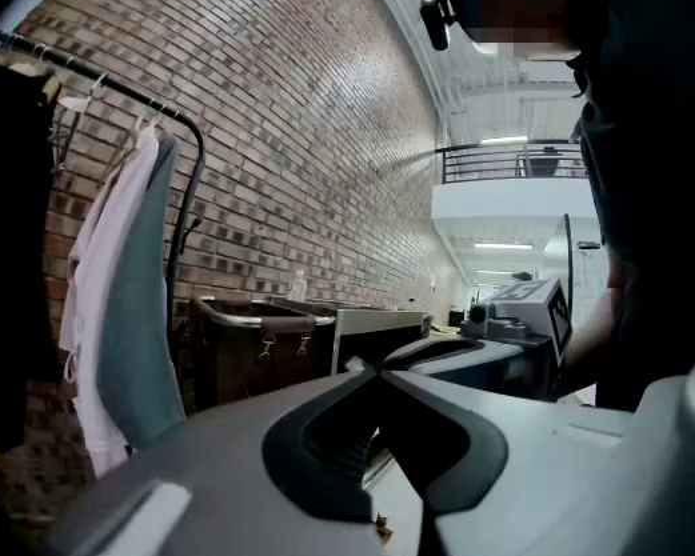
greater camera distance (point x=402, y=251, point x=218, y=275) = Point x=402, y=251.
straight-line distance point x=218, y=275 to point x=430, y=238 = 2.93 m.
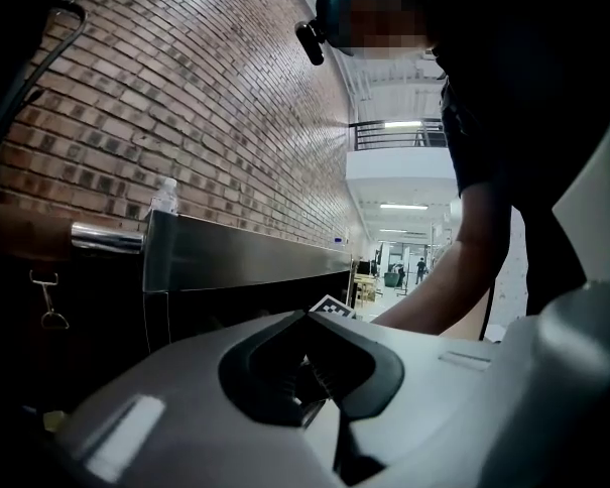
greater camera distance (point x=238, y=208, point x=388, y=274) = Point x=388, y=274.
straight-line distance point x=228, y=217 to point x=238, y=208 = 0.08 m.
